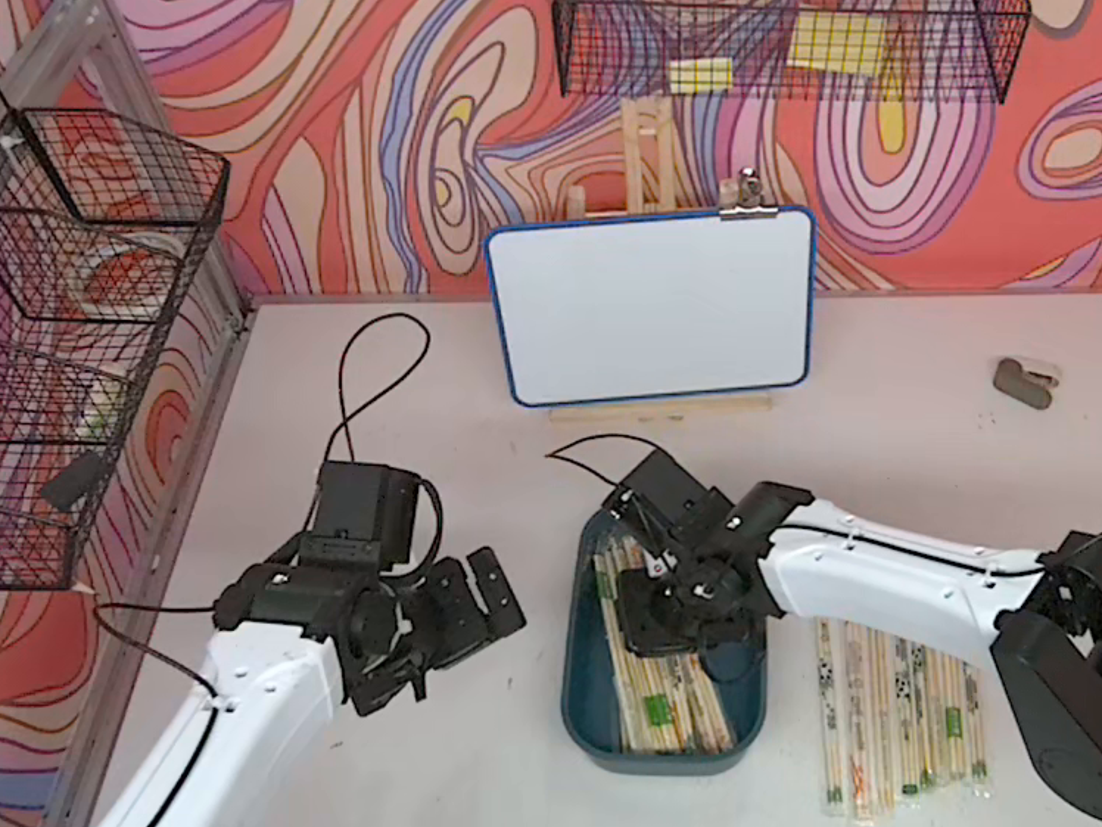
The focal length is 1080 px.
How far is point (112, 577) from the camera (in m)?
1.026
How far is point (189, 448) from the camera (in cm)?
115.8
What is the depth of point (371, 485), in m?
0.666
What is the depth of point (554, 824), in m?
0.888
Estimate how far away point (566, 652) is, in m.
0.886
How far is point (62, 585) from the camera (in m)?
0.693
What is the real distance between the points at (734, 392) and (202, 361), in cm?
61.1
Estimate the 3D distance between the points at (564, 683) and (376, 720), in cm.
15.4
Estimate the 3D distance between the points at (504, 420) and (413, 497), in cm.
38.1
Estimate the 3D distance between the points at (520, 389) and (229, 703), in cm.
57.4
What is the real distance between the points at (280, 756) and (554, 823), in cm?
40.8
